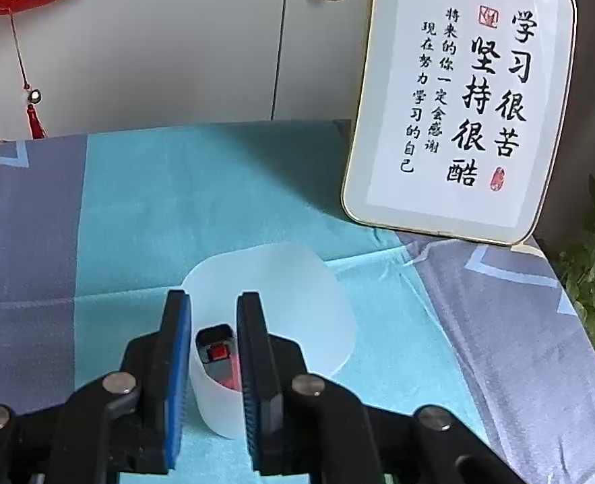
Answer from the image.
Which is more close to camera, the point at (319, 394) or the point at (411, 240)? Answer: point at (319, 394)
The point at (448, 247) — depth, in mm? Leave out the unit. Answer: 335
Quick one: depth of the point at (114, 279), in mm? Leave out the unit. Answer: 264
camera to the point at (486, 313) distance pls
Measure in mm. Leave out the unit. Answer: 302
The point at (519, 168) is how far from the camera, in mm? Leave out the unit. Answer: 317
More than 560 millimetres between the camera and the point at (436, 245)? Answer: nope
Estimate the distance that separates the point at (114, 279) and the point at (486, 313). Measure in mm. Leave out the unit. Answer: 280
